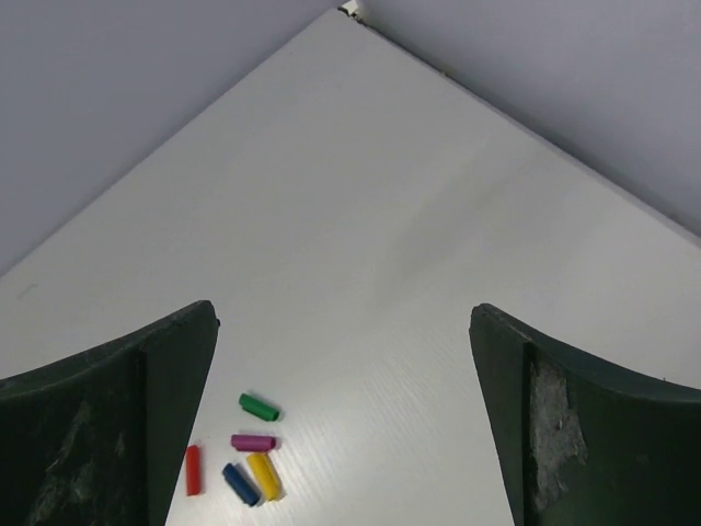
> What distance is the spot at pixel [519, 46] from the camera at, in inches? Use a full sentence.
The depth of the spot at pixel [519, 46] is 16 inches.
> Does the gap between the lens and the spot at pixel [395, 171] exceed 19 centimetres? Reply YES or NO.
YES
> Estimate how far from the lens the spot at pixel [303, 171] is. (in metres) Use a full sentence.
In this image, the depth of the spot at pixel [303, 171] is roughly 0.51 metres.
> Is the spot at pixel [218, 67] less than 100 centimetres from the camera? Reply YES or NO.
YES
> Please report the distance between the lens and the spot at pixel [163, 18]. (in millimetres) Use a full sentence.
In this image, the depth of the spot at pixel [163, 18] is roughly 513 millimetres.
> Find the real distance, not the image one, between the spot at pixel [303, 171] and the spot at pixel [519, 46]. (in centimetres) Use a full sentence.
The spot at pixel [303, 171] and the spot at pixel [519, 46] are 26 centimetres apart.
